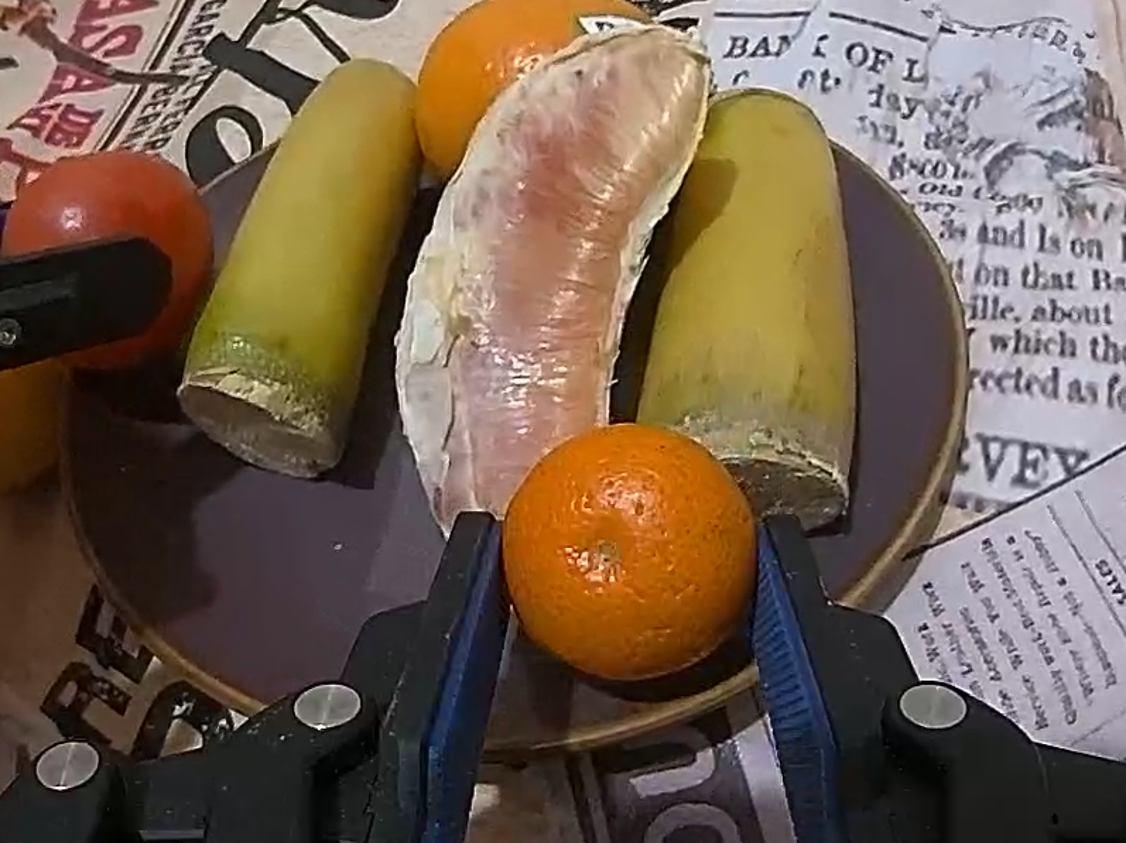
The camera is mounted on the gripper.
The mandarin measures 32 millimetres across.
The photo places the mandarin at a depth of 103 millimetres.
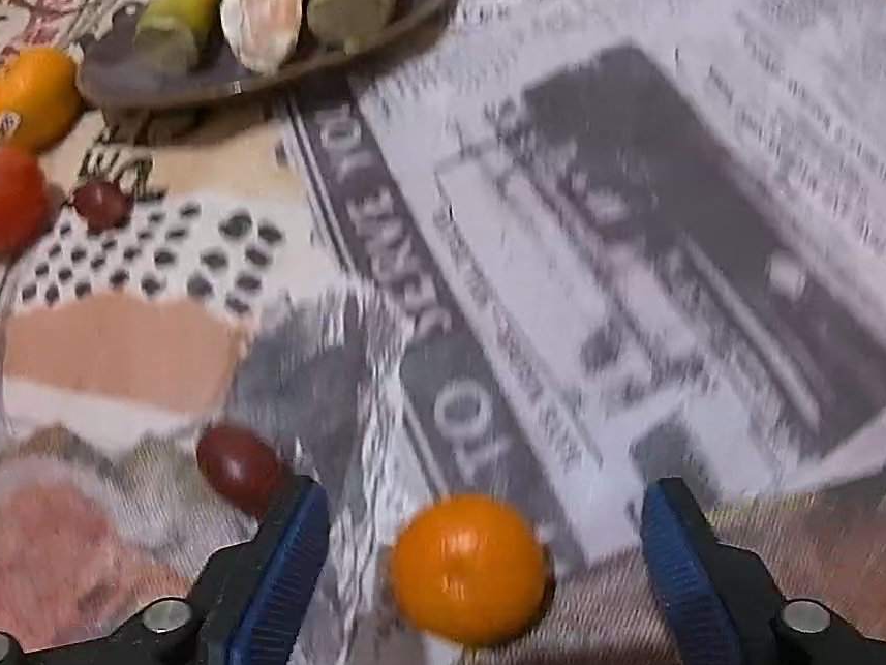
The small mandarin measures 37 millimetres across.
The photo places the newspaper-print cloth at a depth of 205 millimetres.
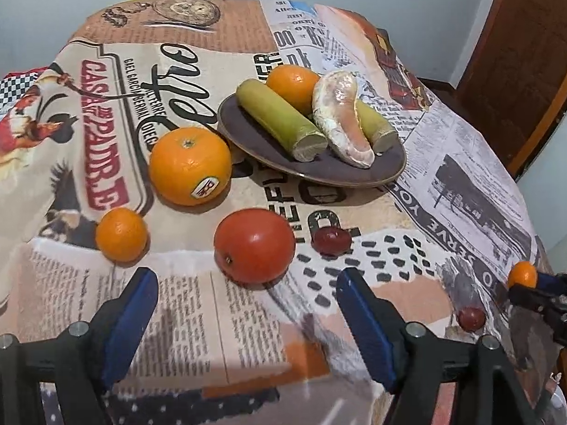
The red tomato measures 50 millimetres across.
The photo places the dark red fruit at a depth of 197 millimetres.
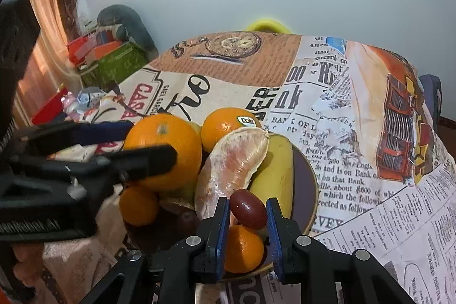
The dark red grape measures 19 millimetres across.
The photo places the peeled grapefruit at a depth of 160 millimetres.
